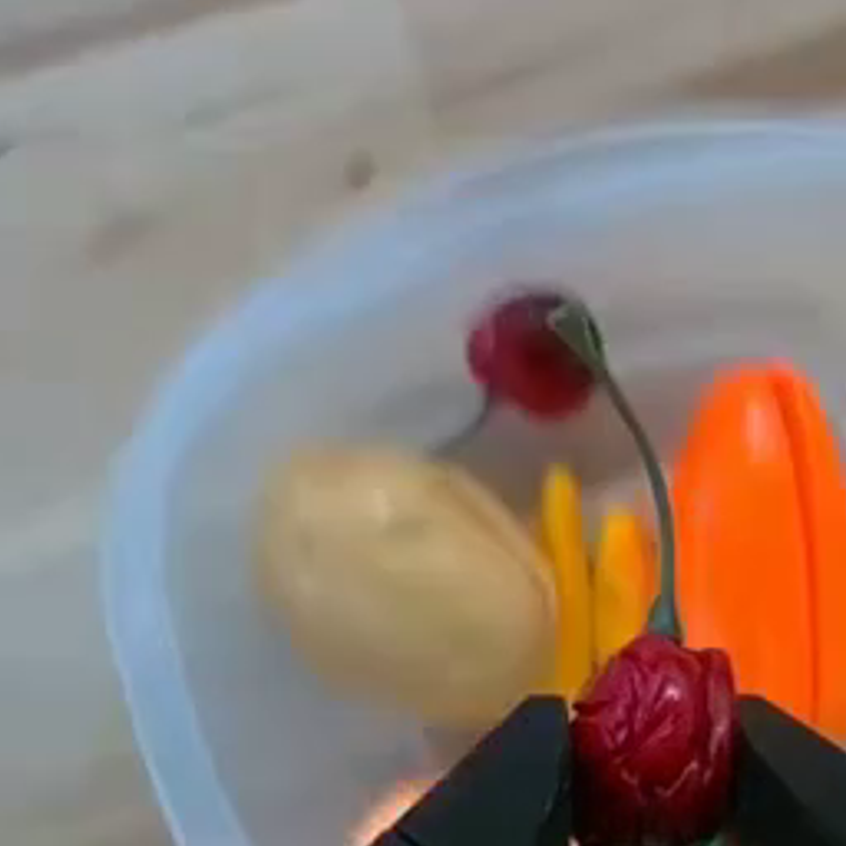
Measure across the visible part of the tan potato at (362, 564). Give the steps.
Physical size ~ 5.8 cm
Edges: (258, 527), (554, 633)
Size in pixels = sqrt((554 - 258)**2 + (633 - 527)**2) = 314 px
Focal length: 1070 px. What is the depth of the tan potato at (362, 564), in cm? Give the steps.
Distance = focal length * physical size / size in pixels = 1070 * 5.8 / 314 = 19.8 cm
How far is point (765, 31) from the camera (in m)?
0.198
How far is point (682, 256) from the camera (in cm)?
20.8
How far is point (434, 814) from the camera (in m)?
0.077
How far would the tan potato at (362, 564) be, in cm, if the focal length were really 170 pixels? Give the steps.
Distance = focal length * physical size / size in pixels = 170 * 5.8 / 314 = 3.1 cm
